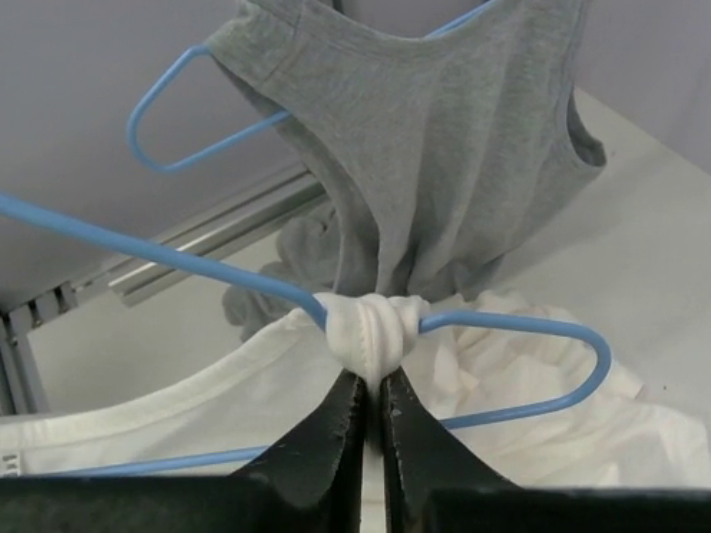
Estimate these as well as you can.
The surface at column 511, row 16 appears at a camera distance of 32.7 centimetres.
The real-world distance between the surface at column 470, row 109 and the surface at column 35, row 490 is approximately 35.5 centimetres.
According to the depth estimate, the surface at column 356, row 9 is 50.7 centimetres from the camera.
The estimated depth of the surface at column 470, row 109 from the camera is 35.7 centimetres.
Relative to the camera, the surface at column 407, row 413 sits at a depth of 10.5 centimetres.
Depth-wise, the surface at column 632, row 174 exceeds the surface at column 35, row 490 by 58.1 centimetres.
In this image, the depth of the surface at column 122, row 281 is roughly 57.7 centimetres.
